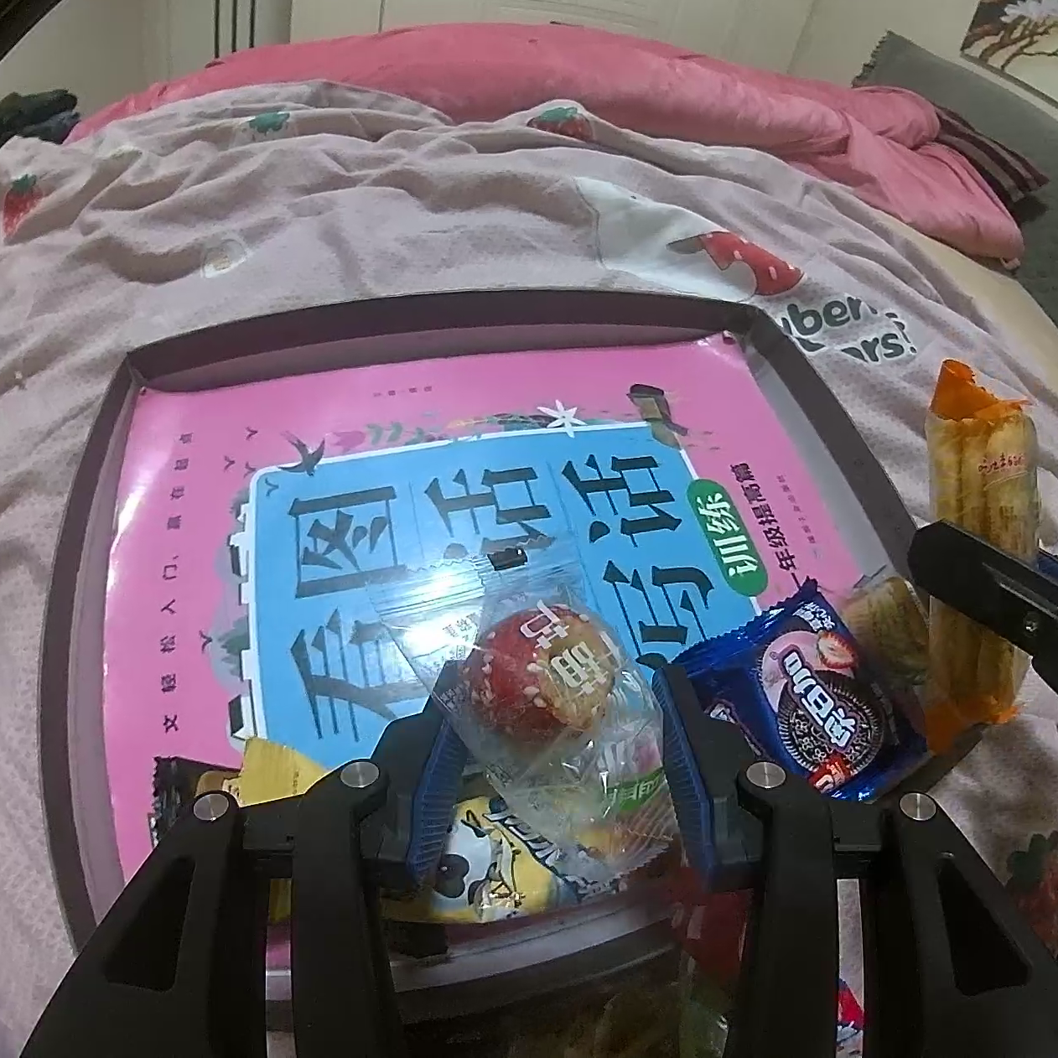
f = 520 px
Operator: Suppose a pointer is wrongly resting on the blue cookie packet at pixel <790, 677> instead of the red round snack at pixel <544, 670>. To fix it, should it slide left or right in the picture?
Robot: left
Operator: With x increasing rightward in the image, would sorting the list [the red round snack at pixel <544, 670>, the blue cookie packet at pixel <790, 677>] by ascending x leave it unchanged?
Robot: yes
